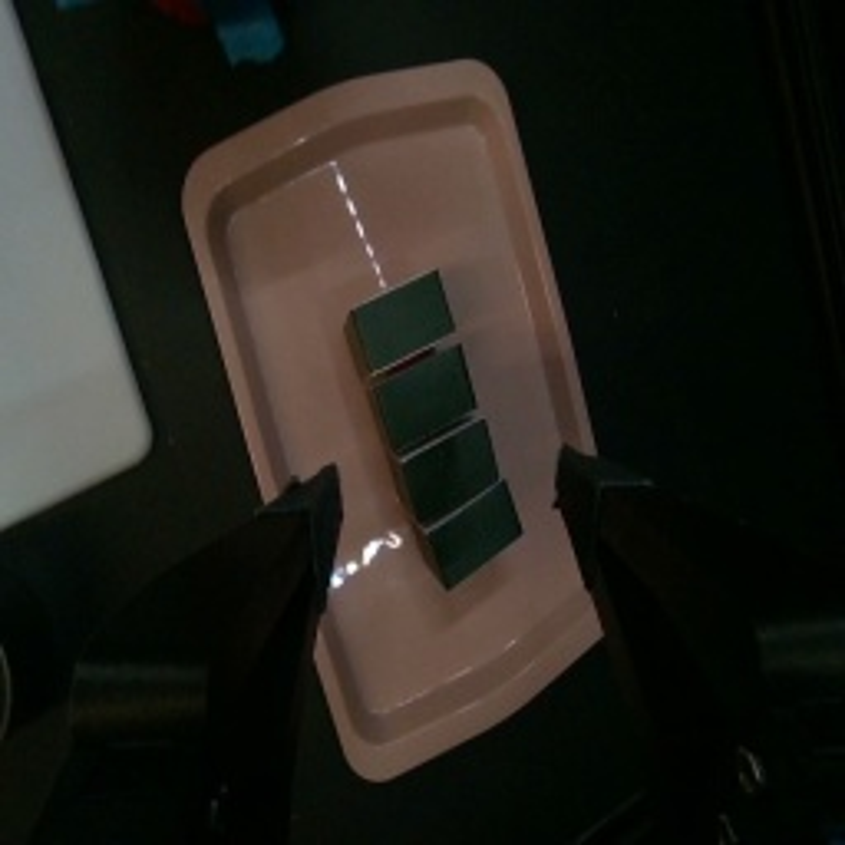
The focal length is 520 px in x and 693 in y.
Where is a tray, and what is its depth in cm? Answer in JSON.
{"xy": [358, 189], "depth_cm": 24.3}
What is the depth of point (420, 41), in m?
0.250
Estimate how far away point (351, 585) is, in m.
0.241
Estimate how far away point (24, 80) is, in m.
0.208
